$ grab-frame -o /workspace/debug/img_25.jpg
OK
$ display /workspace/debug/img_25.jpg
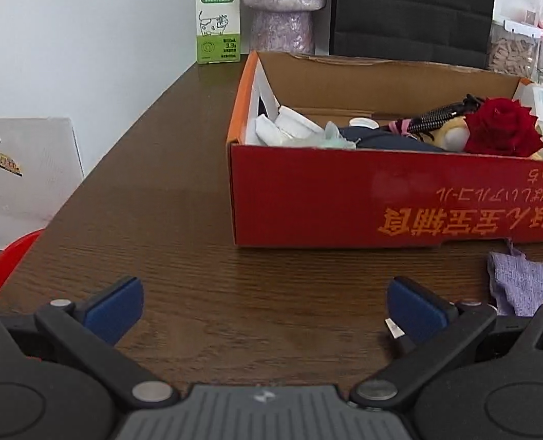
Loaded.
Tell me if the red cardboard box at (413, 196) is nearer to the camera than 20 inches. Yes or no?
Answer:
Yes.
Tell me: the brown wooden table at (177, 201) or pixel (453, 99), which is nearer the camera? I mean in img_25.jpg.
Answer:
The brown wooden table at (177, 201).
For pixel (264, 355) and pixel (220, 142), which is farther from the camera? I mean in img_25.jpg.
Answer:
Pixel (220, 142).
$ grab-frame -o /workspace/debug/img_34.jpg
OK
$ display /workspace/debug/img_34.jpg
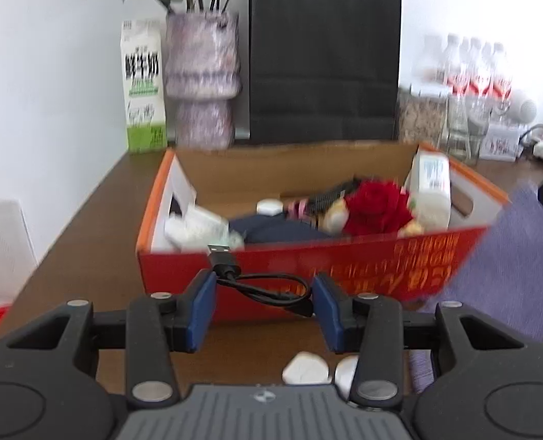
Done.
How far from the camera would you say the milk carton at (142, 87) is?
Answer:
24.0 inches.
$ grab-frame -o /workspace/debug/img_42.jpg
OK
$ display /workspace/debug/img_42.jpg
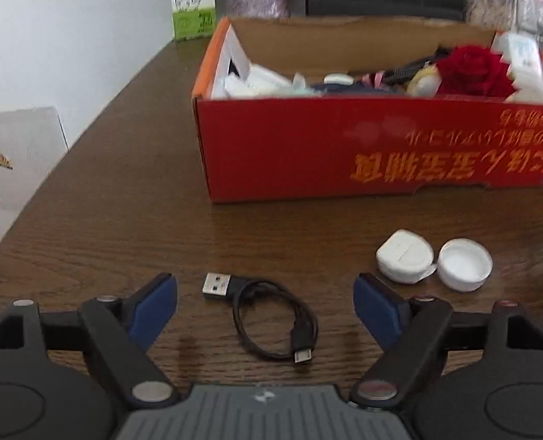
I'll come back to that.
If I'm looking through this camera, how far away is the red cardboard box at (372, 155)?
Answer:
8.5 inches.
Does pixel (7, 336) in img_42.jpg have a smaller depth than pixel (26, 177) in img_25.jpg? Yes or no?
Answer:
Yes.
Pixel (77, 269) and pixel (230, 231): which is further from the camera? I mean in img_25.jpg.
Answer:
Pixel (230, 231).
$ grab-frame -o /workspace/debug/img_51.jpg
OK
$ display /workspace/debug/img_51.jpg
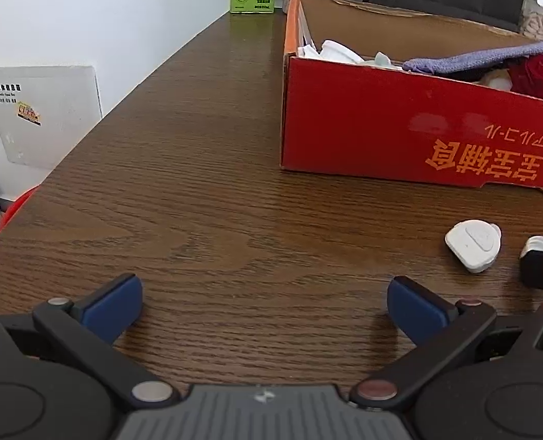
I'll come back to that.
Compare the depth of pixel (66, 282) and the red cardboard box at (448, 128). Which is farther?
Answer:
The red cardboard box at (448, 128).
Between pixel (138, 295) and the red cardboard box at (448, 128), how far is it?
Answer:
7.1 inches.
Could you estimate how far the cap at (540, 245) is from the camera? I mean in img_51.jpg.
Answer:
6.5 inches.
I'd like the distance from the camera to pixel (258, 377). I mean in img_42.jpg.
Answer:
6.2 inches.
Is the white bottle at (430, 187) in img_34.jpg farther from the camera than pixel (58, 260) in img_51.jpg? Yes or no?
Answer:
Yes.
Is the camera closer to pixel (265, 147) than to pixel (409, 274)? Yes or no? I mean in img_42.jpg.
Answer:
No.
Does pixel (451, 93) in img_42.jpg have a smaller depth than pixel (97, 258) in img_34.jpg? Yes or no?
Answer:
Yes.
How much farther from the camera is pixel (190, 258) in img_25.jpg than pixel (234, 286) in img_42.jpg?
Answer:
1.8 inches.
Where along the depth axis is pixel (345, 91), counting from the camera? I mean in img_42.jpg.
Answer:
10.3 inches.
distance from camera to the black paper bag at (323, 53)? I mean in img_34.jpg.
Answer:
23.3 inches.
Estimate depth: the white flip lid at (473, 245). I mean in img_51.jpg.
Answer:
6.9 inches.
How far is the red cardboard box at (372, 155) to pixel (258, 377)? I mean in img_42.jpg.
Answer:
5.4 inches.
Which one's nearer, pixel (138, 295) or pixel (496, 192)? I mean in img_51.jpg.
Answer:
Pixel (138, 295).
